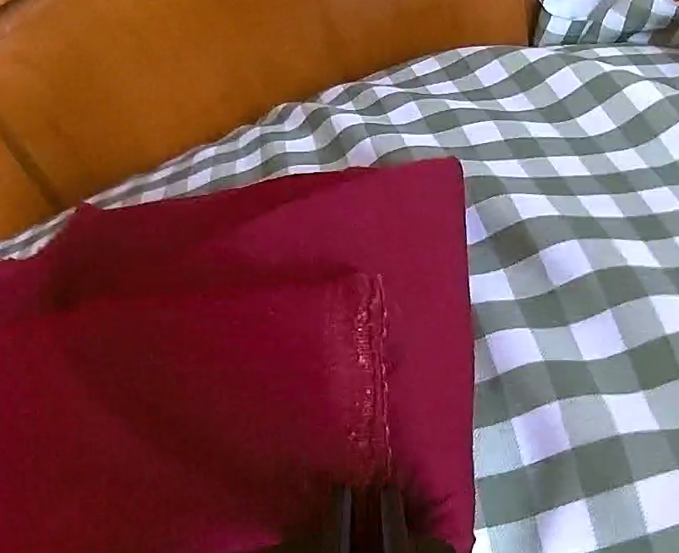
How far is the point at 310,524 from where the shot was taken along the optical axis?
10.6 centimetres

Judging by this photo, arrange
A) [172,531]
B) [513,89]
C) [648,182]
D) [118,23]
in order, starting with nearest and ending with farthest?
[172,531], [648,182], [513,89], [118,23]

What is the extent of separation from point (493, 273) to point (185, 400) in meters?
0.104

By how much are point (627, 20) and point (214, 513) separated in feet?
1.119

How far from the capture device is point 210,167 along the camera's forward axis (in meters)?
0.270

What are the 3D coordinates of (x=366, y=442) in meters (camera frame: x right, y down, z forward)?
(0.006, 0.037, 0.114)

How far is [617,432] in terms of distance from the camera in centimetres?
12.0

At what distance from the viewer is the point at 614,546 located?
0.102 meters

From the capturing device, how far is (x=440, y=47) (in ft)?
1.066

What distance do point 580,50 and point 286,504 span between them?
0.286 meters

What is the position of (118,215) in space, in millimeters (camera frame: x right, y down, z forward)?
(-96, -29, 214)

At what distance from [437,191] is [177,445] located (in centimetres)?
10.9

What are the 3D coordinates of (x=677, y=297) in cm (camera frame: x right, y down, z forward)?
(10.6, 0.2, 14.0)

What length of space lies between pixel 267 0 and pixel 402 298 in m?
0.240

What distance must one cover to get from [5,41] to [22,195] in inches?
4.91

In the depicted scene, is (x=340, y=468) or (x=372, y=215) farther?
(x=372, y=215)

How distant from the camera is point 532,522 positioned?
11.5cm

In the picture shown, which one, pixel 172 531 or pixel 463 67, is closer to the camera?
pixel 172 531

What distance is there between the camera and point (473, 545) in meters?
0.106

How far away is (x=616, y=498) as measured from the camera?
109 mm

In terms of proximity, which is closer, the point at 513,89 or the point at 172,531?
the point at 172,531

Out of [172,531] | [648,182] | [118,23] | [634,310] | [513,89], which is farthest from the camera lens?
[118,23]

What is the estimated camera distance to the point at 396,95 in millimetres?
251
